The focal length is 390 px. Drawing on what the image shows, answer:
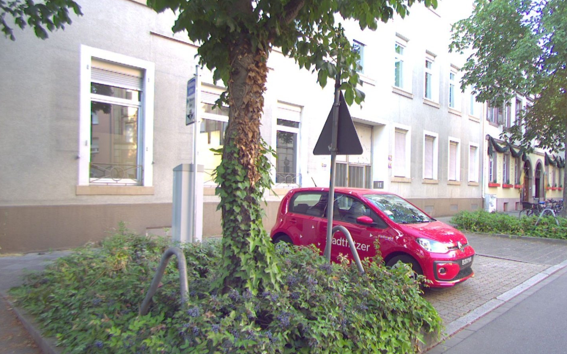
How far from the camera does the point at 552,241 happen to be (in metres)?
10.8

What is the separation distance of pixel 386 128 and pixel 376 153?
1034 mm

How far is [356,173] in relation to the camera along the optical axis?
15.8m

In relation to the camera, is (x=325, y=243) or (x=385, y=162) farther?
(x=385, y=162)

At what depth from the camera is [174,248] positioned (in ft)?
19.0

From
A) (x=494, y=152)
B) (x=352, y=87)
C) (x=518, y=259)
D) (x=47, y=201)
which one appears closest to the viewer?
(x=352, y=87)

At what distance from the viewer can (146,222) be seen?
8.70 metres

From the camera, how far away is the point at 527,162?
28.8 meters

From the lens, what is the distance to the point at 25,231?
730 cm

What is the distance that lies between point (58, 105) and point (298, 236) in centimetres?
507

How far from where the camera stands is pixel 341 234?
611 cm

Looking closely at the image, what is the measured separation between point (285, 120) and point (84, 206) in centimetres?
743

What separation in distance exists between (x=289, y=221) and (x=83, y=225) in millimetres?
4062

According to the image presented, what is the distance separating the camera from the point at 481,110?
69.7ft

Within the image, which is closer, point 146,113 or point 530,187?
point 146,113

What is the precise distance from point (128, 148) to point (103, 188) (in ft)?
3.35

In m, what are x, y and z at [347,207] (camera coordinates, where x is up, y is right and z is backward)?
(-0.58, 1.29, -7.70)

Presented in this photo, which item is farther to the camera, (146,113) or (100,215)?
(146,113)

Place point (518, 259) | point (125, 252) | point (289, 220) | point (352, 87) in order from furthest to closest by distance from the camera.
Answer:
point (518, 259) → point (289, 220) → point (125, 252) → point (352, 87)

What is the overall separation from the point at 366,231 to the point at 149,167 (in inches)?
206

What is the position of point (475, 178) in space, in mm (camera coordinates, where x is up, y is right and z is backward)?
(-92, 10736, -21036)

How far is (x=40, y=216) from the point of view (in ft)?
24.4

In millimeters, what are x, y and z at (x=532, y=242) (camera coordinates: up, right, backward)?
(-1798, 7098, -10566)
